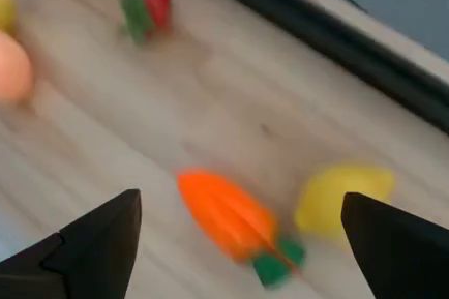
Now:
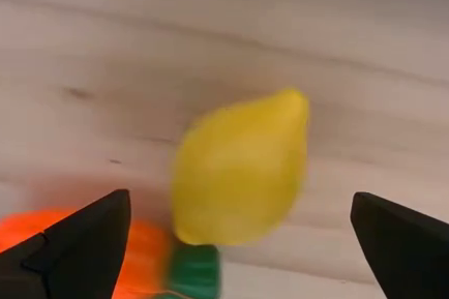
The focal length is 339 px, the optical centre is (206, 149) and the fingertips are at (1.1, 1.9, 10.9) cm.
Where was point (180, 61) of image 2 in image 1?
[327, 138]
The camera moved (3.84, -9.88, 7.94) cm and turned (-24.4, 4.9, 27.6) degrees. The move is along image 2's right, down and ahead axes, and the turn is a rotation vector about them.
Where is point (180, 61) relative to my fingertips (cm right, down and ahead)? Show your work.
Same point in image 1: (327, 138)
Lens distortion: small
With the camera's turn undone = (327, 138) rotated by (24.4, -4.9, -27.6) degrees = (253, -68)
Disparity in y = -68 - 61 = -129 px
Pixels from centre = -68 - 149 = -217 px
Depth = (focal length * move down - pixels from centre * move ahead) / disparity = (339 * (-9.88) - (-217) * 7.94) / (-129) = (-3349.32 - (-1722.98)) / (-129) = -1626.34 / (-129) = 12.6 cm
Right of the camera = (x - centre x) * depth / focal length = (180 - 206) * 12.6 / 339 = -1.0 cm
Down from the camera = (y - centre y) * depth / focal length = (61 - 149) * 12.6 / 339 = -3.3 cm
From the fingertips = (right, down, depth) - fingertips = (-1.0, -3.3, 12.6) - (1.1, 1.9, 10.9) = (-2.1, -5.2, 1.7) cm
Between the fingers? no
